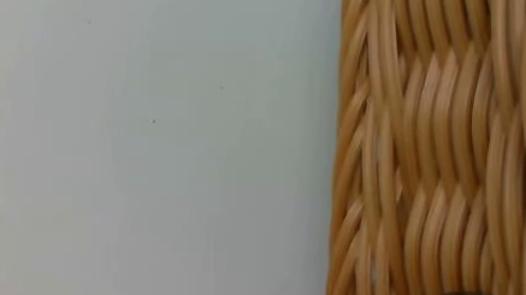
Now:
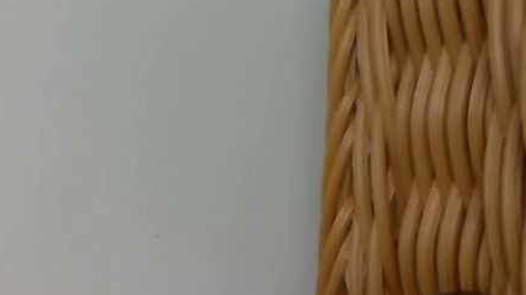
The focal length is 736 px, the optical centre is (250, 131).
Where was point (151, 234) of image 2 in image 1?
[150, 118]
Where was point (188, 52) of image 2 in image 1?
out of view
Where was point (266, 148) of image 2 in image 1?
[259, 50]
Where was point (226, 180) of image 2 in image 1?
[221, 75]
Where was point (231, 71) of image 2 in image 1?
out of view
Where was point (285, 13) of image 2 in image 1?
out of view
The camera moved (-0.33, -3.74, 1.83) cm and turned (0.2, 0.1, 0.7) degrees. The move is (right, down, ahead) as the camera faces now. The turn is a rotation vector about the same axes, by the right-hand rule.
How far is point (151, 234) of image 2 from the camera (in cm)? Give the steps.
In image 1: (150, 118)
Lens distortion: small
Without the rotation = (150, 118) rotated by (-0.2, -0.1, -0.7) degrees = (149, 122)
Shift in y = 122 − 234 = -112 px
Pixels from centre = 122 − 131 = -9 px
Depth = (focal length × move down − pixels from centre × move ahead) / shift = (736 × (-3.74) − (-9) × 1.83) / (-112) = (-2752.64 − (-16.47)) / (-112) = -2736.17 / (-112) = 24.4 cm
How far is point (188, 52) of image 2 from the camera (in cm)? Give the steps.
In image 1: out of view, so can't triangulate
Depth ≈ 25.7 cm
